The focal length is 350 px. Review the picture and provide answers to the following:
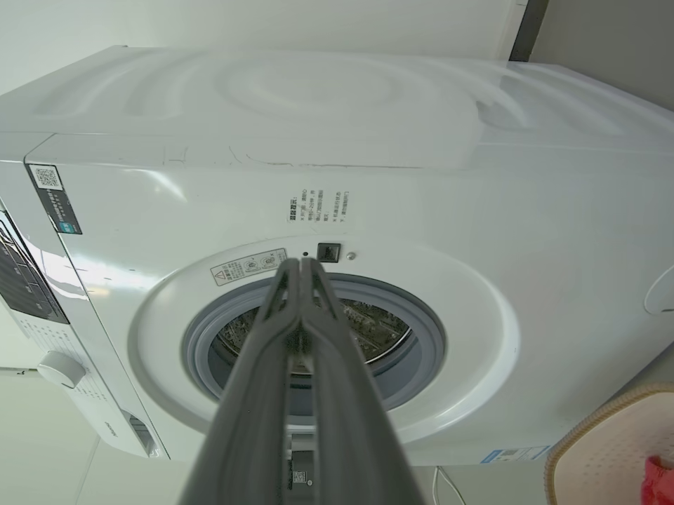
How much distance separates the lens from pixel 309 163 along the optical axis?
26.6cm

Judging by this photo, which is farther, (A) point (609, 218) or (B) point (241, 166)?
(A) point (609, 218)

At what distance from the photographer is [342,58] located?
62.9 cm

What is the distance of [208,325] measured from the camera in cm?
39.5

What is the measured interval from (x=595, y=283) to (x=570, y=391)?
24.0 cm

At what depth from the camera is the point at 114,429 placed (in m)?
0.532

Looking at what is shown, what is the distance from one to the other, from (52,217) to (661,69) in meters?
0.785

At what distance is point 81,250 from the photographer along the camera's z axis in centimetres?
29.0

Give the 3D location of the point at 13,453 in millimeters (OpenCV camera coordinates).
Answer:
(-1096, 691, 1030)

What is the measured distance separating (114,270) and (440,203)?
11.83 inches

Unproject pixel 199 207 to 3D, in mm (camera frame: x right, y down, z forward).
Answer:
(-112, -37, 274)

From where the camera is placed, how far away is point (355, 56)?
0.662m

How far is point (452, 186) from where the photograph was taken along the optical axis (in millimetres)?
287

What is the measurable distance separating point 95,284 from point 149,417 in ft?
0.954

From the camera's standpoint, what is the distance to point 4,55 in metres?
0.632

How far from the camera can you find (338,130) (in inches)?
12.82

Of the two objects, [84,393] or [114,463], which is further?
[114,463]

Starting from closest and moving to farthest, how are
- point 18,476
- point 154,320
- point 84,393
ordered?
point 154,320 < point 84,393 < point 18,476

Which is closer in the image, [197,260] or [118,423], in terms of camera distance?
[197,260]

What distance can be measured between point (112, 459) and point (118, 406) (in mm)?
854

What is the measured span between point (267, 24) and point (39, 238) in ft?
2.057

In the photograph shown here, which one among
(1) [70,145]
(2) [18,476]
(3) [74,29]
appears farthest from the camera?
(2) [18,476]

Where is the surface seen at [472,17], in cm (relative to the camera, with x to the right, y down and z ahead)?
(27.7, -48.5, 73.4)
